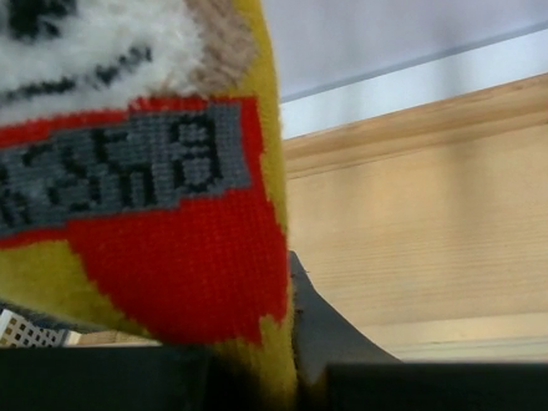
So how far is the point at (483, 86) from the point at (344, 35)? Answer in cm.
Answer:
18.0
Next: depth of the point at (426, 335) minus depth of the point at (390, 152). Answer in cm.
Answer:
-17.0
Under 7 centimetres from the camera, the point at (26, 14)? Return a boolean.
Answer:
true
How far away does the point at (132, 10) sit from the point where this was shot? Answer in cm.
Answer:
5.2
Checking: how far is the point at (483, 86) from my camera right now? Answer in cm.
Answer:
51.2
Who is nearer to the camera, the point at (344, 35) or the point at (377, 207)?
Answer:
point at (377, 207)
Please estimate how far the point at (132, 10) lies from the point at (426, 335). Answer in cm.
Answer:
31.8
